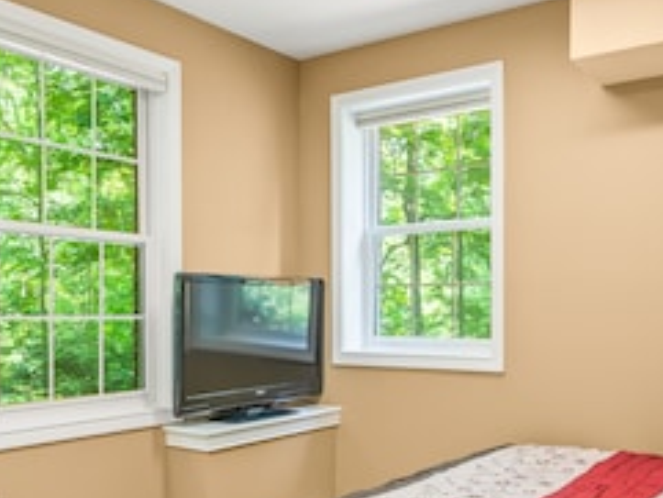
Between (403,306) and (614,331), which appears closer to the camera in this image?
(614,331)

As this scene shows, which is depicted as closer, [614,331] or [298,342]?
[614,331]

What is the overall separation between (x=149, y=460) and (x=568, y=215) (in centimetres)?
225

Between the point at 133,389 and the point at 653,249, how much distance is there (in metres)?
2.45

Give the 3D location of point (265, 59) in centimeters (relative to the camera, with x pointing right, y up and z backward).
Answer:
(-35, 102, -439)

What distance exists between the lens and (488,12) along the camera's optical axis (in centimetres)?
383

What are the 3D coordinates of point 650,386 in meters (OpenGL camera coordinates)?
(1.39, -0.61, -3.25)

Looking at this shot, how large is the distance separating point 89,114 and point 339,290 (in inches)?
61.2

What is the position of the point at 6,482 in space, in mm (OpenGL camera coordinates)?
(-1272, -930, -3002)

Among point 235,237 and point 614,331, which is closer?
point 614,331

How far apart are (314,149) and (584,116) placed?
5.12 ft

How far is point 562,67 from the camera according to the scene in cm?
358

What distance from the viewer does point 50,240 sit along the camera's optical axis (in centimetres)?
337

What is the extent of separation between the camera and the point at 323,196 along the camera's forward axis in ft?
14.4

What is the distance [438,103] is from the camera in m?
4.10

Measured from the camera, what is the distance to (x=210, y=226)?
3956 millimetres

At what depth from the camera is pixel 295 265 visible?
4.46m

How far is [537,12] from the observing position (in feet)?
12.1

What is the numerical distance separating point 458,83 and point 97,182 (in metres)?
1.82

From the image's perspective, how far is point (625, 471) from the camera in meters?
2.75

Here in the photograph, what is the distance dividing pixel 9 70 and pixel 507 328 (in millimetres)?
2475
